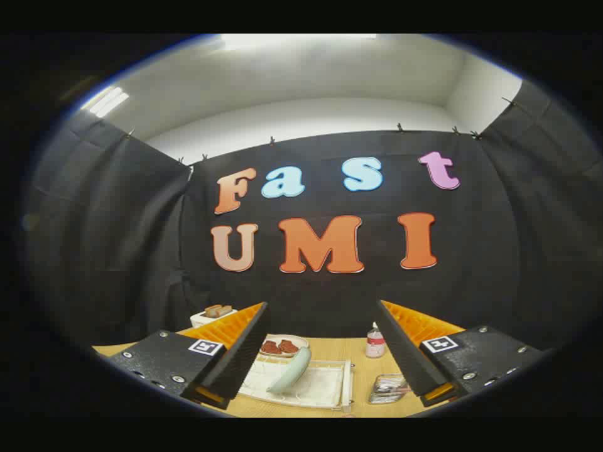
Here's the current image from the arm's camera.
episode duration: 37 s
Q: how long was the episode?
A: 37 s
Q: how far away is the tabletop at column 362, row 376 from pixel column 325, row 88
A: 220 cm
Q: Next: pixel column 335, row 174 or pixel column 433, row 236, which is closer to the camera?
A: pixel column 433, row 236
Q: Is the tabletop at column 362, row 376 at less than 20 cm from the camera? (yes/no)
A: no
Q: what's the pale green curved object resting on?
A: It's resting on the white rectangular tray.
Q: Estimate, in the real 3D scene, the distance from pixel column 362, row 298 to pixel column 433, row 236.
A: 43 cm
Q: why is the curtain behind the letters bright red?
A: It isn't red, the curtain is black.
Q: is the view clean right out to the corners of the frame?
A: No, it's a fisheye view with heavy dark vignetting, so the corners are black.
